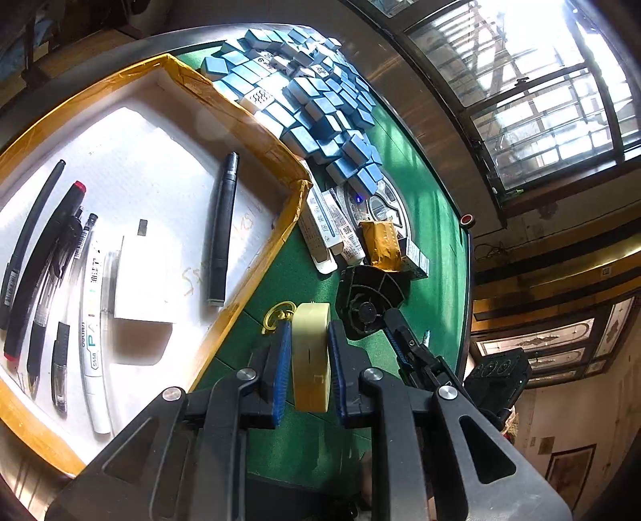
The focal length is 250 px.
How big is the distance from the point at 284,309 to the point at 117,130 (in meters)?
0.24

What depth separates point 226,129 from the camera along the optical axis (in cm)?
21.4

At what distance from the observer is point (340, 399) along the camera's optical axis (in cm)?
6.9

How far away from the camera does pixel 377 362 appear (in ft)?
0.99

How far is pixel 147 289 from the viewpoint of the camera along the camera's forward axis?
13.3 cm

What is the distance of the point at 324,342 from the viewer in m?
0.11

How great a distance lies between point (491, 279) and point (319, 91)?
5.509ft

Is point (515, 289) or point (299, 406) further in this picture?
point (515, 289)

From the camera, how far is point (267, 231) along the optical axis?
23.4 centimetres

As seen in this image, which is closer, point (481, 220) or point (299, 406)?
point (299, 406)

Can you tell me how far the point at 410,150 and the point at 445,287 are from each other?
374mm

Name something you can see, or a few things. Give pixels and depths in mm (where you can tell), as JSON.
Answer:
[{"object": "cream keychain fob", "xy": [311, 357], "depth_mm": 115}, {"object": "white marker", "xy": [94, 361]}, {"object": "green counter", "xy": [425, 209], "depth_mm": 525}, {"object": "black pen", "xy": [222, 229], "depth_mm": 190}]

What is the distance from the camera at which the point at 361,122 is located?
37.4cm

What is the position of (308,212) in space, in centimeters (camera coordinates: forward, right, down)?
(26.6, 0.0, -5.6)

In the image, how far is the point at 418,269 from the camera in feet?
1.19

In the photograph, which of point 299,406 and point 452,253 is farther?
point 452,253

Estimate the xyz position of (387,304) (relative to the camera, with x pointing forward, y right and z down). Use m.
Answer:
(0.225, 0.076, 0.039)

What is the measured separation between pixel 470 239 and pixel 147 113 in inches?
35.96
